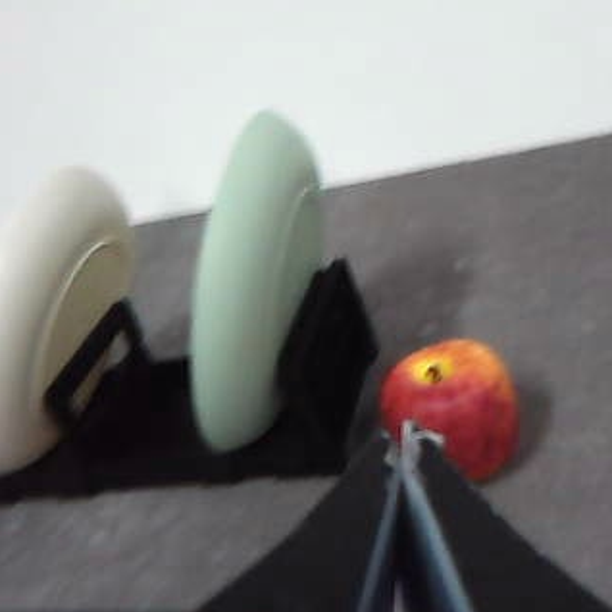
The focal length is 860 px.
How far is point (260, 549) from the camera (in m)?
0.461
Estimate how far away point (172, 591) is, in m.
0.454
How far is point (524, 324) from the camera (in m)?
0.566
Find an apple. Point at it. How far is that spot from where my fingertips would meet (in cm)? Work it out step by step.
Where the fingertips would meet: pixel (411, 453), depth ≈ 13.4 cm
Apple: pixel (449, 385), depth ≈ 43.3 cm
Ahead = object depth - fingertip depth = 43.3 - 13.4 = 29.9 cm
Right of the fingertips ≈ 1.9 cm
Down from the fingertips ≈ 2.4 cm
Straight-line distance = sqrt(ahead^2 + right^2 + down^2) = sqrt(29.9^2 + 1.9^2 + 2.4^2) = 30.1 cm
